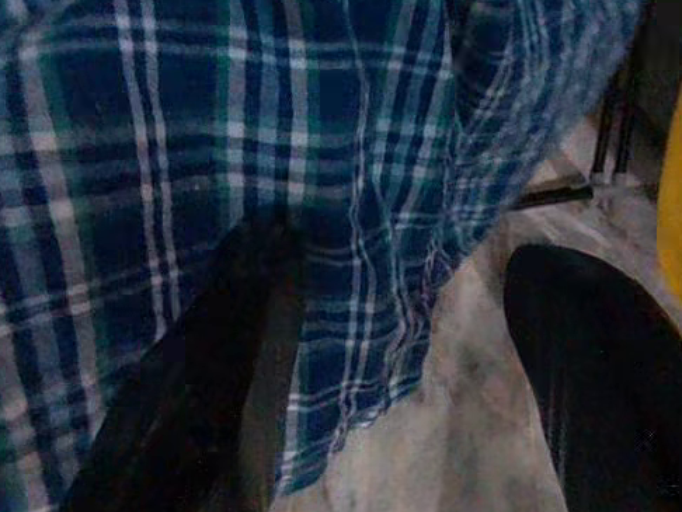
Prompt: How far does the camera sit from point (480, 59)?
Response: The estimated depth of point (480, 59) from the camera is 14.6 cm.

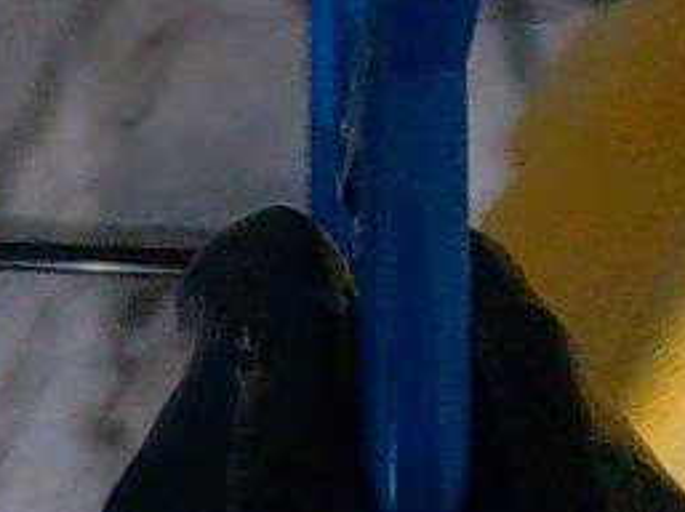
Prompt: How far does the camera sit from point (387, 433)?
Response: The estimated depth of point (387, 433) from the camera is 6.3 cm.

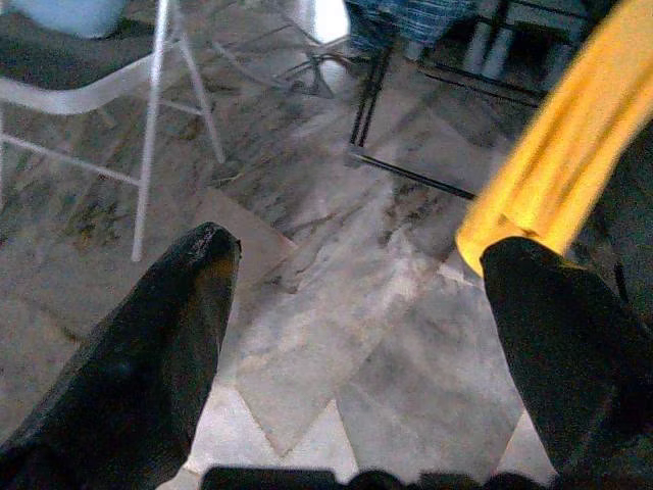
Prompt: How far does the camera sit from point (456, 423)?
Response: The estimated depth of point (456, 423) from the camera is 74.2 cm.

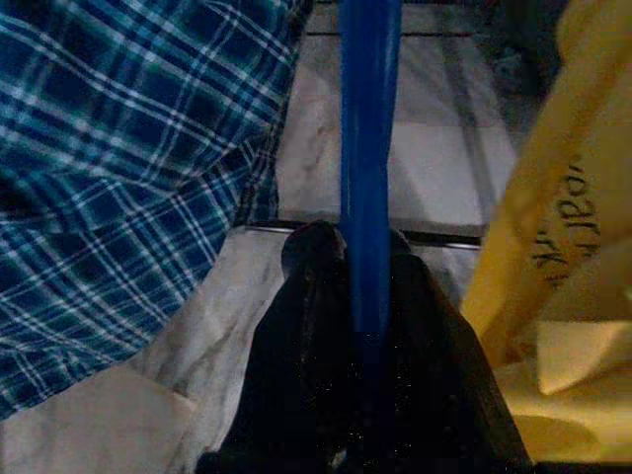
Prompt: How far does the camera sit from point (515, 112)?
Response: The estimated depth of point (515, 112) from the camera is 87.1 cm.

